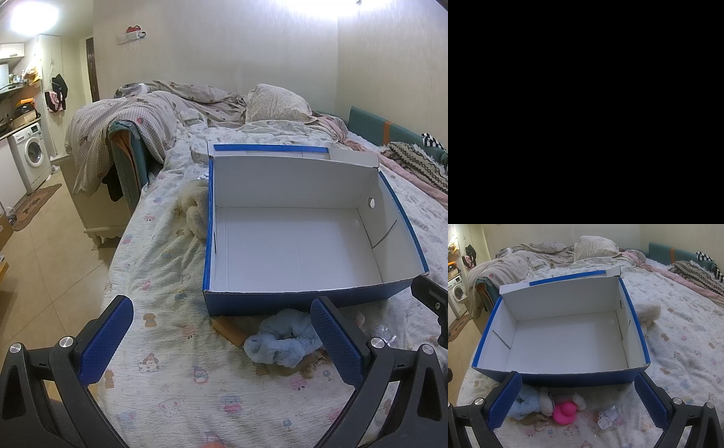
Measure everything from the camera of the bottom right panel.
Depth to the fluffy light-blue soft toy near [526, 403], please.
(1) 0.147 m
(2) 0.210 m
(2)
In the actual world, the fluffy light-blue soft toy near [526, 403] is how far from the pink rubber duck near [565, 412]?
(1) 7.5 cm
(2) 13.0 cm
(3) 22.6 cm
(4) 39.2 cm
(1)
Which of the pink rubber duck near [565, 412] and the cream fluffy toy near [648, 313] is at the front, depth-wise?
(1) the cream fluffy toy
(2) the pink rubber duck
(2)
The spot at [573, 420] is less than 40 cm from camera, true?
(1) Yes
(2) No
(1)
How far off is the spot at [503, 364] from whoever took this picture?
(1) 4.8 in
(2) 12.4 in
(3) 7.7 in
(2)
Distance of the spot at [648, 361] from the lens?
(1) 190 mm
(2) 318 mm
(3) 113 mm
(1)
